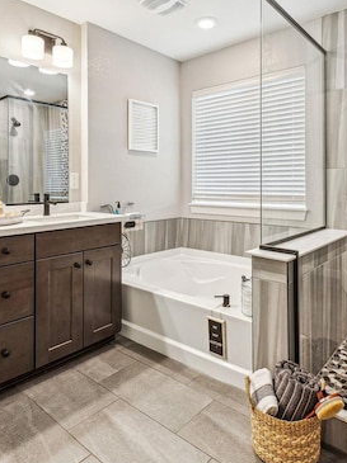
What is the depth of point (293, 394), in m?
1.451
